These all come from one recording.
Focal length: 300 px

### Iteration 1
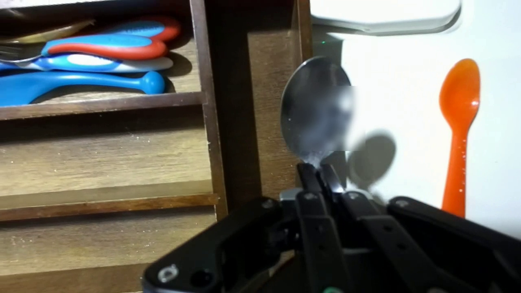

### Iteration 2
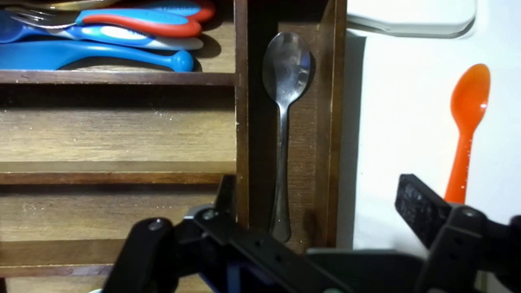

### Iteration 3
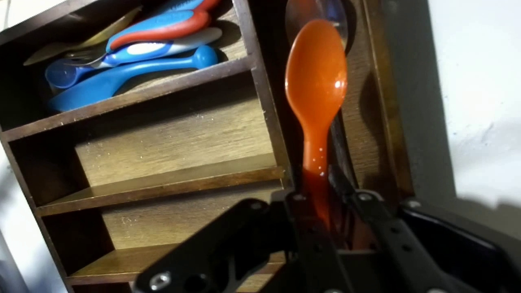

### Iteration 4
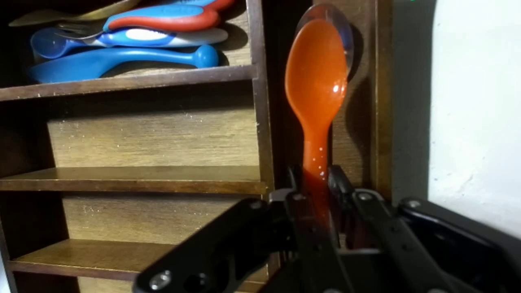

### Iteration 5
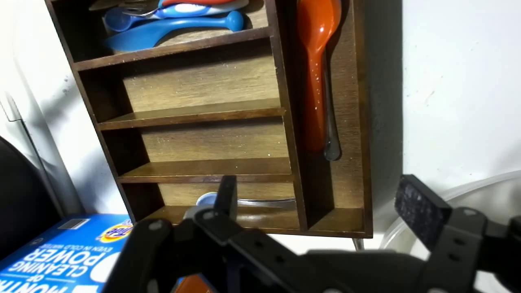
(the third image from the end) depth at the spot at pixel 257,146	9.4 inches.
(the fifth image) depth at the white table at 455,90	11.0 inches.
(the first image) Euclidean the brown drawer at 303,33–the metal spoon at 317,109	2.4 inches.
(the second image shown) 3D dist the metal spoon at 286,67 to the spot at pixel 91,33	5.9 inches.
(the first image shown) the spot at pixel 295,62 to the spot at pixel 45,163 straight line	8.8 inches.
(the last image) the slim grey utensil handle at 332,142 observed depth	12.7 inches.
